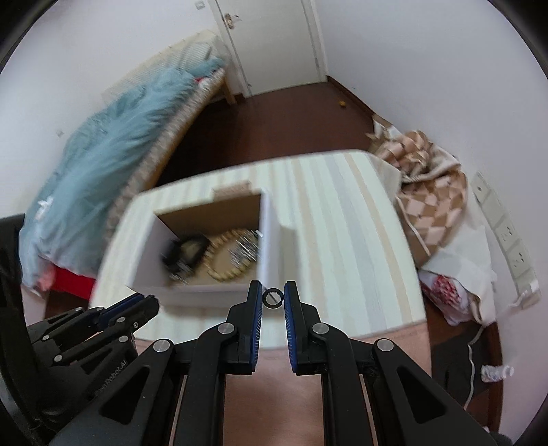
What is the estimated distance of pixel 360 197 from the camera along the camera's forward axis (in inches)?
11.50

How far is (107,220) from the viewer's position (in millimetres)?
446

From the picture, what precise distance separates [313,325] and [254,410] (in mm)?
178

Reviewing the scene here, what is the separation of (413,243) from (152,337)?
65.2cm

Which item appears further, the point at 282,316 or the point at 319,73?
the point at 319,73

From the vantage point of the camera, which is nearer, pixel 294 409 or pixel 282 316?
pixel 294 409

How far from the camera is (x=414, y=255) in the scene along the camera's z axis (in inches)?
20.41

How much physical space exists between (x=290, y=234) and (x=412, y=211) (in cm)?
47.2

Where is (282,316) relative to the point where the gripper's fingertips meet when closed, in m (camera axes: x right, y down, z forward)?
(0.010, 0.056, 0.095)

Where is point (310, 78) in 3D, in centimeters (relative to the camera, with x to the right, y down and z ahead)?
(41.2, -166.6, 181.4)

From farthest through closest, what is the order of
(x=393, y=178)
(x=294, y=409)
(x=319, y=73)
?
1. (x=319, y=73)
2. (x=393, y=178)
3. (x=294, y=409)

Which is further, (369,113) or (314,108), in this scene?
(314,108)

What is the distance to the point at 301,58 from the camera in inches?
63.36

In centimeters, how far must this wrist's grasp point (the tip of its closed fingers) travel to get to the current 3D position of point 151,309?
10.8

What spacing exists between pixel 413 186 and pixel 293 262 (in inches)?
22.88

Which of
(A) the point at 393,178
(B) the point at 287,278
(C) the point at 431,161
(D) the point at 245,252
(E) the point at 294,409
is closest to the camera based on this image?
(E) the point at 294,409

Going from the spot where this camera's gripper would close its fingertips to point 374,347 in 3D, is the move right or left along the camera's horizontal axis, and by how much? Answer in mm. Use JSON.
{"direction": "right", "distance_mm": 36}

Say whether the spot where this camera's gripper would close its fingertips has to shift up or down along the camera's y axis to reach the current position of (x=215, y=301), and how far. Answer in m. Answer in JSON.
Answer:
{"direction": "down", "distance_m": 0.039}

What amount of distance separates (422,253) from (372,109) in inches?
43.87

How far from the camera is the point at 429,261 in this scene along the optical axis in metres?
0.497

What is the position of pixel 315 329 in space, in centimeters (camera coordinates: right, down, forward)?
(1.7, 3.7, 7.6)

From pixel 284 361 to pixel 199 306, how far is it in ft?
0.407

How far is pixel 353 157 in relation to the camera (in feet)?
1.141

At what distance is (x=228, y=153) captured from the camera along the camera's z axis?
1301mm

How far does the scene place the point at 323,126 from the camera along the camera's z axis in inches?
49.16

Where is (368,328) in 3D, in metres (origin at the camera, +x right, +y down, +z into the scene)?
(0.102, 0.101, 0.192)

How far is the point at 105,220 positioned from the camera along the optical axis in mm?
436
